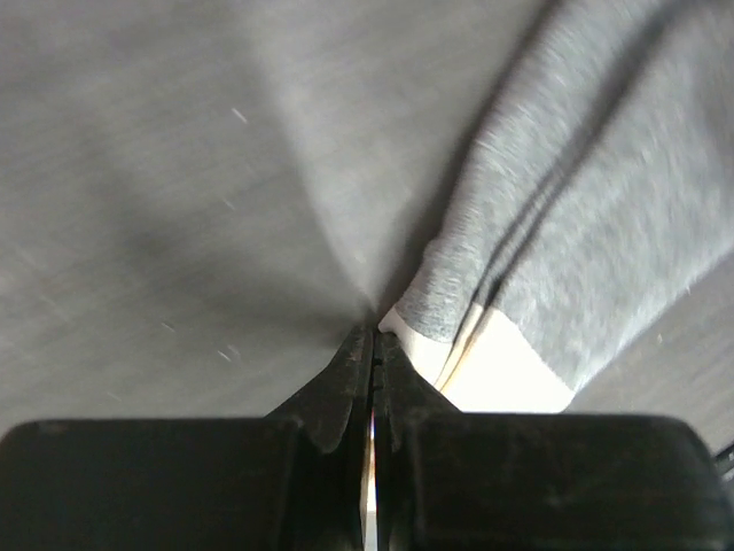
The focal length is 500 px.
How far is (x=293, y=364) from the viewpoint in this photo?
0.145 meters

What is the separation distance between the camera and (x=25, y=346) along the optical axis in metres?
0.117

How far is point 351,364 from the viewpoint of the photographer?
11.0 cm

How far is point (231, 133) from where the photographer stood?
11.6 cm

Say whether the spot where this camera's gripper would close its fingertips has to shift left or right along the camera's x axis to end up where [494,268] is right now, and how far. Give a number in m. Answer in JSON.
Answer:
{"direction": "right", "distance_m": 0.039}

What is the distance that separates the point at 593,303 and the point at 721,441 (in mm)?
169

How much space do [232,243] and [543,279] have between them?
97 mm

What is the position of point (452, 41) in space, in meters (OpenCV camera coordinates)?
(0.022, -0.060, 0.126)

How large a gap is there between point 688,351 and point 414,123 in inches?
6.91

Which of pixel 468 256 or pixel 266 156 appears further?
pixel 468 256

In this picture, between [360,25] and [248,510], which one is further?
[360,25]

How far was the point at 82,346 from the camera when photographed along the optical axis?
0.121m

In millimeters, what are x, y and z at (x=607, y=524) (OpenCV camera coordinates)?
(15, 15, 29)

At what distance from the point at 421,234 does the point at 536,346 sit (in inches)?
2.36

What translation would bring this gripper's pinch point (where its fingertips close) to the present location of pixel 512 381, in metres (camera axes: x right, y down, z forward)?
(0.049, 0.018, 0.020)

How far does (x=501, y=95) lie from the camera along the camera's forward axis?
0.136 m

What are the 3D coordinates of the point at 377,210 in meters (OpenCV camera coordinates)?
(0.003, -0.018, 0.136)

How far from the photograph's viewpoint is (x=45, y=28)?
3.80 inches

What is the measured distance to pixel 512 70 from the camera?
135 millimetres

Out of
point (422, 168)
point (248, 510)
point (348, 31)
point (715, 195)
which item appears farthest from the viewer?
point (715, 195)

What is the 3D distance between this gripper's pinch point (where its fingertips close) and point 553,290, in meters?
0.063

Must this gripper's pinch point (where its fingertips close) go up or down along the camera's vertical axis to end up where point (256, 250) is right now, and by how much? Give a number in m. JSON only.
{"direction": "up", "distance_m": 0.025}

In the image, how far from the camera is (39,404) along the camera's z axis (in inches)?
4.85

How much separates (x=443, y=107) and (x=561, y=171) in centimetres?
4.5

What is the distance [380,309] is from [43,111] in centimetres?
9.5

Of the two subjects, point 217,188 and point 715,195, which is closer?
point 217,188

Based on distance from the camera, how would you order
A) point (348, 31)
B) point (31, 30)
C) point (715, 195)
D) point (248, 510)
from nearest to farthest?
1. point (248, 510)
2. point (31, 30)
3. point (348, 31)
4. point (715, 195)
